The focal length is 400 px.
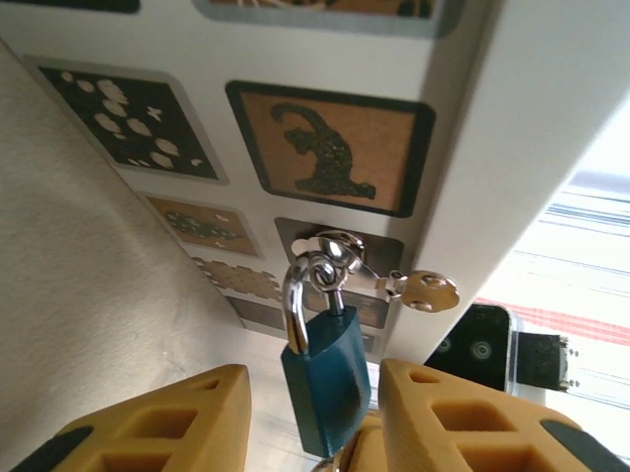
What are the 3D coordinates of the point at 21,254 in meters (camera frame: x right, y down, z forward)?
(-0.053, 0.003, 0.069)

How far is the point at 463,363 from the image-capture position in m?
0.18

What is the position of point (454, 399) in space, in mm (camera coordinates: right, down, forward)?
(25, 30, 71)

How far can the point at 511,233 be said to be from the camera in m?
0.06

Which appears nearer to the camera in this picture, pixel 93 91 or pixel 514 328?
pixel 93 91

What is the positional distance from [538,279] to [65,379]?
811 mm

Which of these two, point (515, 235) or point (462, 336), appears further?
point (462, 336)

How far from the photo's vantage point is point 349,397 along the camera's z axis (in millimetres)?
87

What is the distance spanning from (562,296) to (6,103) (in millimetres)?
845

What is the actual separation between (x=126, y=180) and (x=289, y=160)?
0.05 meters

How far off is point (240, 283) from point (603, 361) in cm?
77.8

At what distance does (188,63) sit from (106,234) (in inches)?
2.12

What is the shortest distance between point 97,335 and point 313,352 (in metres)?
0.05

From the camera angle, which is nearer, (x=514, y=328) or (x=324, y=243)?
(x=324, y=243)

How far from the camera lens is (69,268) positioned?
3.17 inches

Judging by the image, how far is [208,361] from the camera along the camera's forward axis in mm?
161

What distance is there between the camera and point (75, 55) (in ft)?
0.19

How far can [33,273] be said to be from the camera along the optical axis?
7.3cm

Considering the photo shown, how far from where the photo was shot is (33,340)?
7.6 cm

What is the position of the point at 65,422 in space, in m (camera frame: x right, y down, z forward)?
(-0.057, 0.043, 0.088)

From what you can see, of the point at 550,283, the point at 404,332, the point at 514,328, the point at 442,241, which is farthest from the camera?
the point at 550,283

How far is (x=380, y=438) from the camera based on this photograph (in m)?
0.10

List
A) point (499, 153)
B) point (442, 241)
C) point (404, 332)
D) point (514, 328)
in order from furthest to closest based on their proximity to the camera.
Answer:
point (514, 328) > point (404, 332) > point (442, 241) > point (499, 153)
